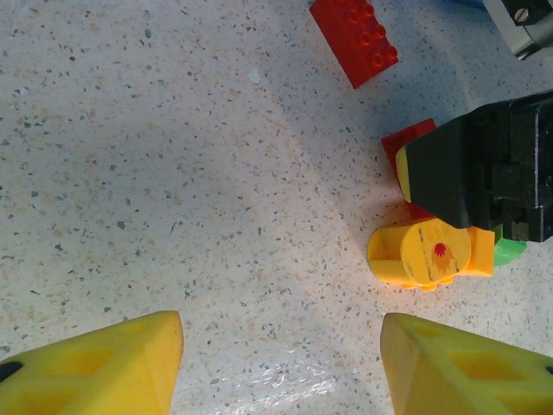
### the depth at the orange brick at pixel (430, 254)?
(A) 1.0 in
(B) 4.0 in
(C) 2.0 in
(D) 8.1 in
D

### Estimate the depth separation of point (326, 274) relative to point (104, 75).
(A) 2.9 in
(B) 1.5 in
B

### Depth to point (143, 95), please.
(A) 3.9 in
(B) 7.0 in
(C) 12.3 in
(D) 2.2 in
B

### Let me know the depth of point (150, 365).
(A) 2.9 in
(B) 5.6 in
A

### Find which of point (128, 200) and point (241, 49) lies farther from the camera.
(A) point (241, 49)
(B) point (128, 200)
A

### How far does point (340, 189) lie from the point of view of this shot?
(A) 17.7 in
(B) 4.3 in
(C) 35.8 in
(D) 8.8 in
D

